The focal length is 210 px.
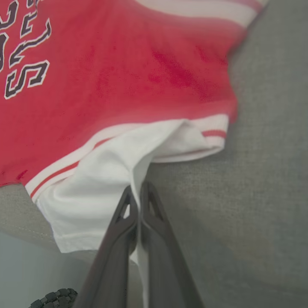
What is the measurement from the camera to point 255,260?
0.105 meters

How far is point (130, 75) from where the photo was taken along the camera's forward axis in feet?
0.465

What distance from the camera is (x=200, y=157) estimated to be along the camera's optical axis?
0.382 ft

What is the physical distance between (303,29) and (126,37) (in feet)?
0.326

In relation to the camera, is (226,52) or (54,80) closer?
(226,52)

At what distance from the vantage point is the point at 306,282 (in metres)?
0.095

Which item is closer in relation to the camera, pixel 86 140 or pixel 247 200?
pixel 247 200

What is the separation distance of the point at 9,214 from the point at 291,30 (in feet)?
0.894

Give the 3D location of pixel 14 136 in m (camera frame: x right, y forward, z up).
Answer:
(-0.133, 0.192, 0.016)

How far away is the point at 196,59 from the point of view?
12.2cm

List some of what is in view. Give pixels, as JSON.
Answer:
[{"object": "dark tyre", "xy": [53, 297]}]

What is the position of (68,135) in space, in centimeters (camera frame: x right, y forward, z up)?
(-6.6, 15.8, 1.5)

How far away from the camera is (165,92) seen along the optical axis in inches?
5.07

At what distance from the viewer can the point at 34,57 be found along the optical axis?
7.61 inches

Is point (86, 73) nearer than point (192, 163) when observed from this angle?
No

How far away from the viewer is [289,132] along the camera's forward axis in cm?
10.3

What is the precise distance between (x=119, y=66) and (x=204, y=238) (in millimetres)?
121

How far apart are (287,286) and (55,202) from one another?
142mm
